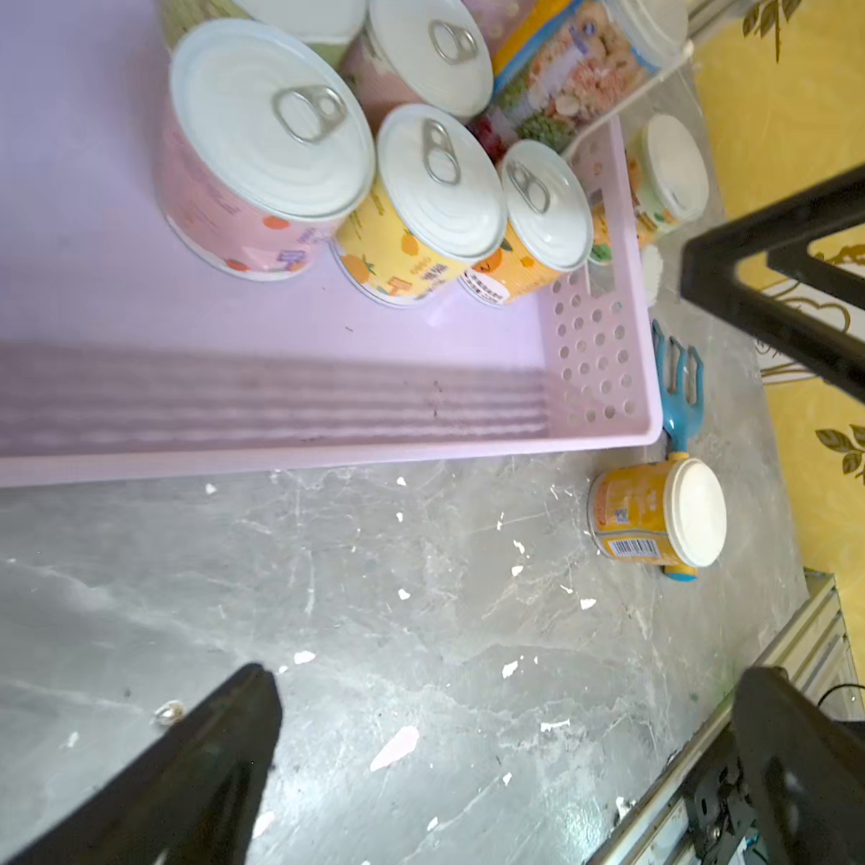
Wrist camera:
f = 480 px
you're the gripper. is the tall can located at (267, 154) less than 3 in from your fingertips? No
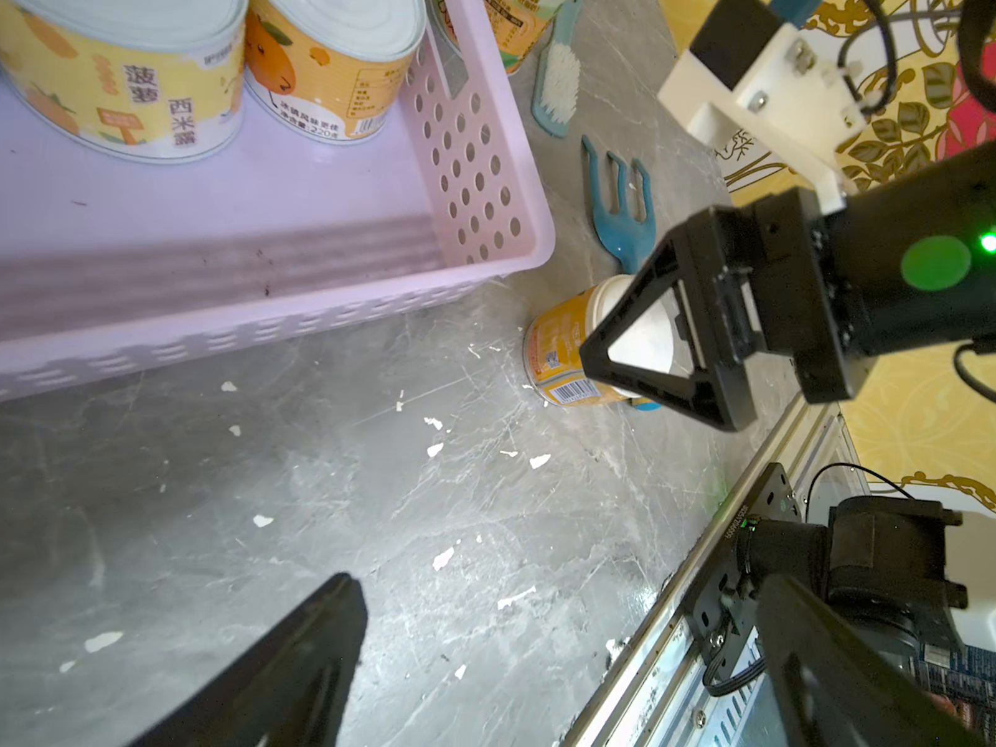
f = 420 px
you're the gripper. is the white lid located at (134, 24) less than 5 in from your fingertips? No
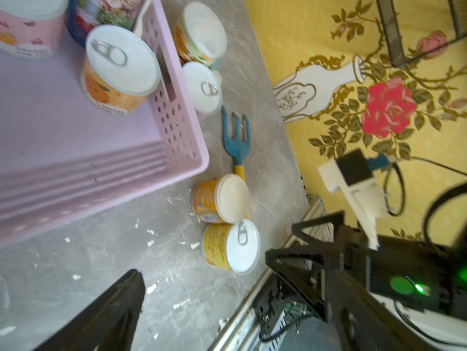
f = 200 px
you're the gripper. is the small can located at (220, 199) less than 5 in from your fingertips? No
